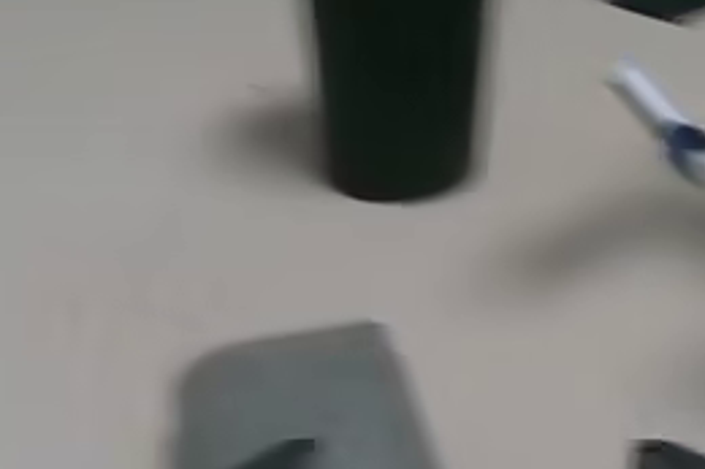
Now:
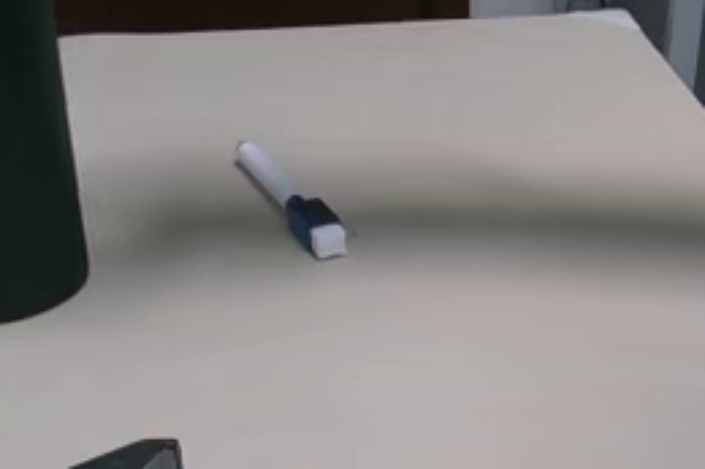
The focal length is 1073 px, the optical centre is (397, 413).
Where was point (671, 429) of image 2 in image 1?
out of view
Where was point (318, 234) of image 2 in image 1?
[703, 163]
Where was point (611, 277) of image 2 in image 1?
out of view
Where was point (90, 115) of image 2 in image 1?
hidden
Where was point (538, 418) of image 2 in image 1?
out of view
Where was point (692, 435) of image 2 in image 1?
out of view
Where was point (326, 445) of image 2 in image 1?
out of view
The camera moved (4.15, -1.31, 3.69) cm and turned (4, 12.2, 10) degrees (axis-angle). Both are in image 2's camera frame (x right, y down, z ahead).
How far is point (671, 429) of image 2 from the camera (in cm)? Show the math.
Same point in image 1: out of view, so can't triangulate
Estimated depth ~ 30.0 cm
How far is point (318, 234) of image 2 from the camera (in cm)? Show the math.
Same point in image 1: (703, 163)
Lens distortion: small
With the camera's turn undone = (703, 163) rotated by (-4, -12.2, -10) degrees = (426, 220)
Disparity in x = 426 - 318 = 108 px
Pixels from centre = 426 - 397 = 29 px
Depth = (focal length * move right - pixels from centre * move ahead) / disparity = (1073 * 4.15 - 29 * 3.69) / 108 = (4452.95 - 107.01) / 108 = 4345.94 / 108 = 40.2 cm
